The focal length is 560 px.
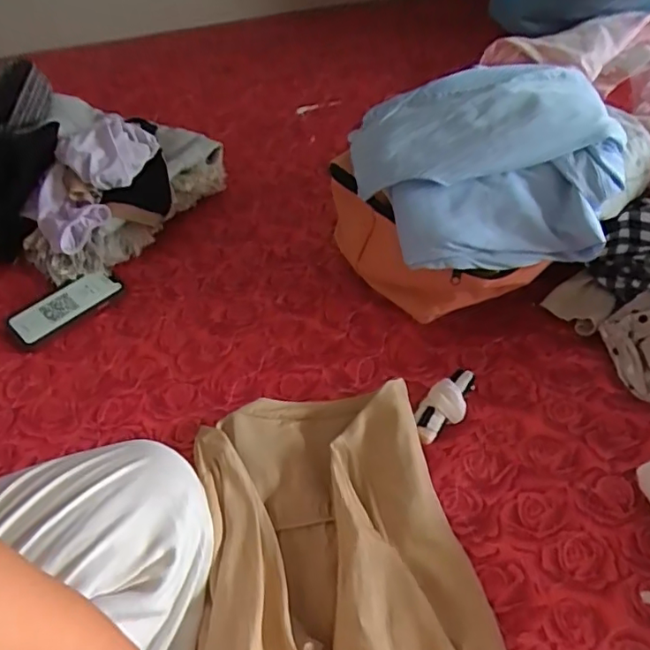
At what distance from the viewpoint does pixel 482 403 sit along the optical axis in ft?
1.956

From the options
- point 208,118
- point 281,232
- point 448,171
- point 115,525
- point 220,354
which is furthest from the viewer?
point 208,118

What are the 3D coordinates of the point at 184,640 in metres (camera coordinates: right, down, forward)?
(-0.116, 0.259, 0.461)

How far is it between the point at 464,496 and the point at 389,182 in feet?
1.129

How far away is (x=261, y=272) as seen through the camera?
0.764 m

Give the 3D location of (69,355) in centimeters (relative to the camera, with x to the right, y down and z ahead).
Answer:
(-31.2, 3.7, 68.5)

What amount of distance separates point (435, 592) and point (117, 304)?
1.719ft

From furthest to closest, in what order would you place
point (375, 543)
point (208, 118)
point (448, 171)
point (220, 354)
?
point (208, 118), point (220, 354), point (448, 171), point (375, 543)

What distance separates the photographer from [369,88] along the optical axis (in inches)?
41.13

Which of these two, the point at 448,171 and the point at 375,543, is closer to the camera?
the point at 375,543

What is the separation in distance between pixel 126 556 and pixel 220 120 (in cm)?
90.2

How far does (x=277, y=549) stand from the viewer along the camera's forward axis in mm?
501

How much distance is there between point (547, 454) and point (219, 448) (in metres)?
0.321

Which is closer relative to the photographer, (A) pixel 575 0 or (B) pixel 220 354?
(B) pixel 220 354

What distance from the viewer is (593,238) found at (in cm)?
55.9

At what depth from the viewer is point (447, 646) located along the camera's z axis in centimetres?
43.1

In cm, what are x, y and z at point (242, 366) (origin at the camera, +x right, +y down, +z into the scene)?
(-9.7, 4.8, 66.0)

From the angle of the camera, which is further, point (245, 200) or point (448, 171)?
point (245, 200)

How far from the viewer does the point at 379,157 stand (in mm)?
632

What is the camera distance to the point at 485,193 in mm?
599

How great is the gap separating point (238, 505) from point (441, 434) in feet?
0.700

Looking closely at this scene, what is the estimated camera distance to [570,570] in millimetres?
482

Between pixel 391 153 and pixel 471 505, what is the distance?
0.379 m
